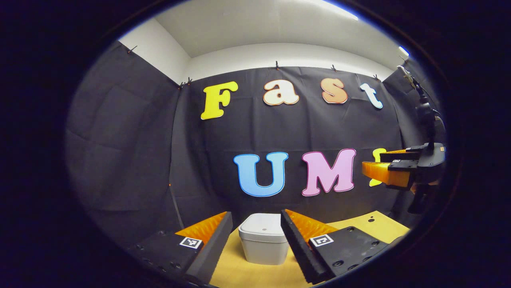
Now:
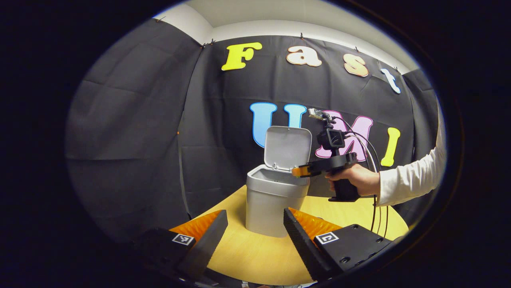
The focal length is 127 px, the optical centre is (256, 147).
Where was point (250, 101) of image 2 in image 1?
[233, 154]
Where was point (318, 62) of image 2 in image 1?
[296, 98]
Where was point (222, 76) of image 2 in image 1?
[202, 125]
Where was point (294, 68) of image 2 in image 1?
[271, 109]
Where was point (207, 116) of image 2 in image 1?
[194, 167]
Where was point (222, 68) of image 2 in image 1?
[202, 116]
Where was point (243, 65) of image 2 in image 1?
[221, 112]
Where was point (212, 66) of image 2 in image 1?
[191, 112]
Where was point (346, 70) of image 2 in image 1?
[325, 100]
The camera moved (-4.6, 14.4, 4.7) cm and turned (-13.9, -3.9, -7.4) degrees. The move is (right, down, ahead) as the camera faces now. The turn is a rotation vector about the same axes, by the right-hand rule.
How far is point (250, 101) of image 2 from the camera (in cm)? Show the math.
Match in image 1: (233, 154)
Lens distortion: too large to triangulate
Depth by eye ≈ 72.4 cm
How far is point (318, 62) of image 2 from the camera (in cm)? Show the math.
Match in image 1: (296, 98)
Lens distortion: too large to triangulate
Depth by eye ≈ 57.7 cm
